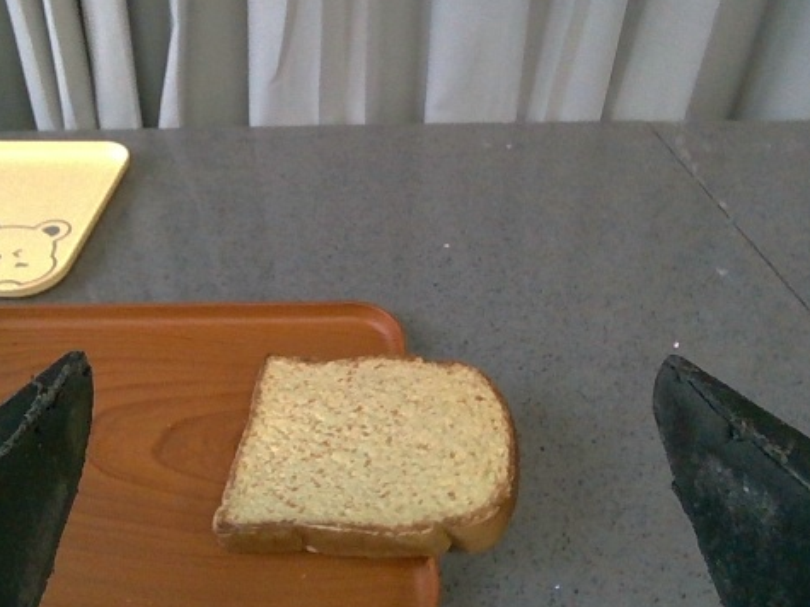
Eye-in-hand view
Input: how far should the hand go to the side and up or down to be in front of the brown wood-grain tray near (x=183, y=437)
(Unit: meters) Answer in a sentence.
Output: Move 0.084 meters to the left and 0.227 meters down.
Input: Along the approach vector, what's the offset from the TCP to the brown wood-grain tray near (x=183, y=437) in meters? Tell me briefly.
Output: Close to 0.193 meters.
